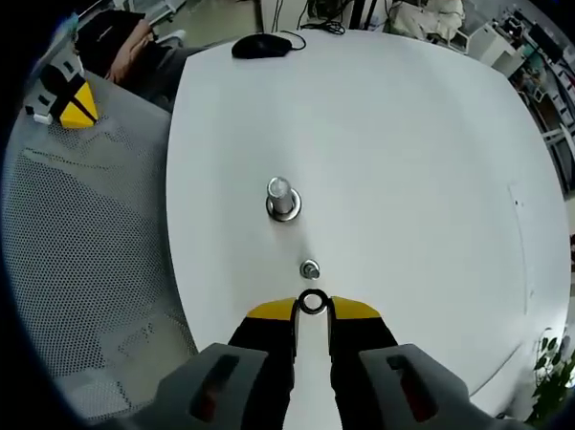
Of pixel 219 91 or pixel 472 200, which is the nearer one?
pixel 472 200

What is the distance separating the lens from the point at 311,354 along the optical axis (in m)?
0.187

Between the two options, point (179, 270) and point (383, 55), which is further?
point (383, 55)

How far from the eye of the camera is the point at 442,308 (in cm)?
18.6

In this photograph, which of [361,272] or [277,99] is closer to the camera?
[361,272]

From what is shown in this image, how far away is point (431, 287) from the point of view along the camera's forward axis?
194 mm

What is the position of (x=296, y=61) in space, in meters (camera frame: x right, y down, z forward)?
(0.009, -0.267, 0.278)

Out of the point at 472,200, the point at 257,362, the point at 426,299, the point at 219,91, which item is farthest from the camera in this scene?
the point at 219,91

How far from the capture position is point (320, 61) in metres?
0.276

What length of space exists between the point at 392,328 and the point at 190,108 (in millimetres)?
422

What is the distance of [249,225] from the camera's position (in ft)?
0.725

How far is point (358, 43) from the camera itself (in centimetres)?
29.2

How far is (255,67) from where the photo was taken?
10.98 inches

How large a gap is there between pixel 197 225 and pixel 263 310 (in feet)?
0.548

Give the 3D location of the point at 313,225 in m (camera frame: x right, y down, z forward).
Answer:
(0.028, 0.012, 0.217)

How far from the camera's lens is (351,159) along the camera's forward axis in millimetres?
232

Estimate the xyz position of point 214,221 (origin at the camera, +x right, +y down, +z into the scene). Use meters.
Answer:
(-0.085, 0.007, 0.224)

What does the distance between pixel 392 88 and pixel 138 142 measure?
0.413 m

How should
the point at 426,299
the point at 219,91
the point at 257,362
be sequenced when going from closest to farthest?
the point at 257,362 < the point at 426,299 < the point at 219,91

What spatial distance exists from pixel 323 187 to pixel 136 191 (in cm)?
25.2

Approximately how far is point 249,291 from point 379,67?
1.377ft

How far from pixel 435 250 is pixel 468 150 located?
20.3 cm

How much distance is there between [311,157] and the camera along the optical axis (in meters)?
0.235
